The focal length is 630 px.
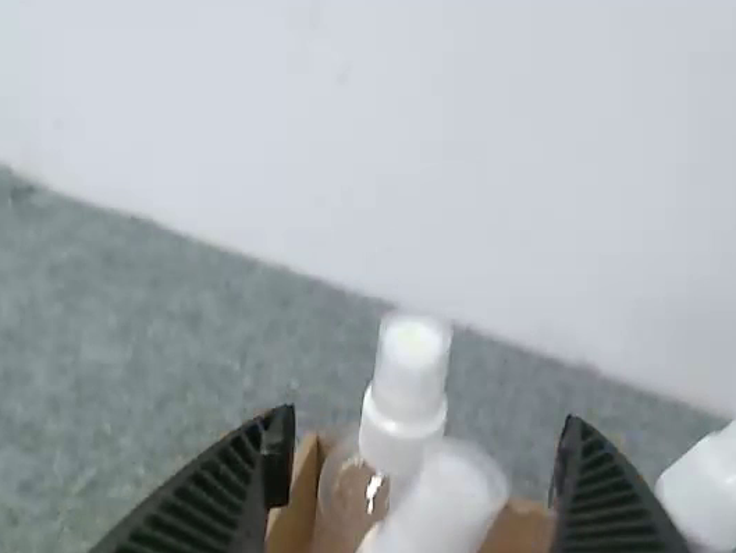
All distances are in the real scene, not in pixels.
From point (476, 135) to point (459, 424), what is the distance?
0.19 m

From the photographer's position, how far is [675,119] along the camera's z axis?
0.38 meters

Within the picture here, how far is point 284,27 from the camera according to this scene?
0.42 metres

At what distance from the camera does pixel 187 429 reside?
363 mm

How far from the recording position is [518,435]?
0.41 m

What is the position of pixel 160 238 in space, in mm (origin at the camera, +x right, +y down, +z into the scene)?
(-165, -30, 501)

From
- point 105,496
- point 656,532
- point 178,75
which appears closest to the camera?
point 656,532

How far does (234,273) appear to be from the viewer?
48.1 centimetres

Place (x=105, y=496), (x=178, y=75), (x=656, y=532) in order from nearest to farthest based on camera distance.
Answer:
1. (x=656, y=532)
2. (x=105, y=496)
3. (x=178, y=75)

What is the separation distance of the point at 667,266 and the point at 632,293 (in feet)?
0.10

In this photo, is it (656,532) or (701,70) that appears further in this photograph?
(701,70)

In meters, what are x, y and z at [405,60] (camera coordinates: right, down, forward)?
(0.024, -0.137, 0.405)

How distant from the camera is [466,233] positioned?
45.6 cm

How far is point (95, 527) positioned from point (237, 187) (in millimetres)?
272

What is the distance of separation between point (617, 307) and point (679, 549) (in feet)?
1.28

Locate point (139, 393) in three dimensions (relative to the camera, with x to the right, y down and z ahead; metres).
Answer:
(-0.138, 0.071, 0.378)

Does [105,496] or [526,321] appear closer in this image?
[105,496]

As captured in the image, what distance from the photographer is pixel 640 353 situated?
1.504 ft

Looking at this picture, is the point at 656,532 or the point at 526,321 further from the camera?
the point at 526,321

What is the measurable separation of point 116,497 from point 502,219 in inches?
11.75

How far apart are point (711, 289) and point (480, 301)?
0.511ft

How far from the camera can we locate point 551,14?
37.2cm

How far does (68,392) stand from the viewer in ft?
1.22
